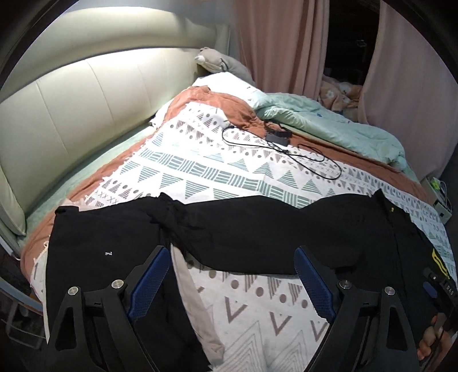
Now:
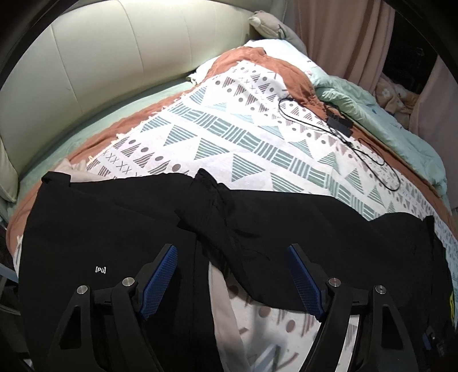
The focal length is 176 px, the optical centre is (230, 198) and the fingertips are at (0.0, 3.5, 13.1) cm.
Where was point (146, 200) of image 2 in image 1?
[130, 214]
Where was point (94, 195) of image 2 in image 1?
[98, 215]
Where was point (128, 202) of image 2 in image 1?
[120, 216]
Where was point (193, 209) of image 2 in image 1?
[156, 213]
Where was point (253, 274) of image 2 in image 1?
[200, 250]
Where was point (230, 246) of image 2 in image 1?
[182, 234]
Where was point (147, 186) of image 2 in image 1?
[130, 206]
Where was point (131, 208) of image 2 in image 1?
[122, 219]
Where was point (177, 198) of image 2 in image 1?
[148, 210]
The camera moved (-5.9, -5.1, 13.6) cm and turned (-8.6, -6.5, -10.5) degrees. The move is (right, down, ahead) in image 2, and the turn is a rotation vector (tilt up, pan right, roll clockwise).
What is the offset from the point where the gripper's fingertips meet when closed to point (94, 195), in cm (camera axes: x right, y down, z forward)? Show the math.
Same point in image 1: (98, 215)
Lens distortion: too large to triangulate
Depth ≈ 16.6 cm
Right of the camera ≈ -16.6 cm
Down from the camera ≈ -0.4 cm
Offset = (right, down, depth) - fingertips = (-16.6, -0.4, 16.6) - (0.0, 3.5, 13.1) = (-16.6, -3.9, 3.5) cm
Between the fingers? no
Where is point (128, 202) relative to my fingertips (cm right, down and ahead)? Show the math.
Same point in image 1: (120, 216)
Lens distortion: noticeable, but triangulation still works here
With the camera's turn undone = (120, 216) rotated by (8.6, 6.5, 10.5) degrees = (147, 172)
Parallax in y = 172 - 202 = -30 px
Pixels from centre = 172 - 198 = -26 px
Depth = (focal length * move down - pixels from centre * move ahead) / parallax = (176 * (-5.1) - (-26) * 13.6) / (-30) = (-897.6 - (-353.6)) / (-30) = -544 / (-30) = 18.1 cm
Right of the camera ≈ -12.0 cm
Down from the camera ≈ 0.4 cm
Offset = (right, down, depth) - fingertips = (-12.0, 0.4, 18.1) - (0.0, 3.5, 13.1) = (-12.0, -3.1, 5.0) cm
Between the fingers? no
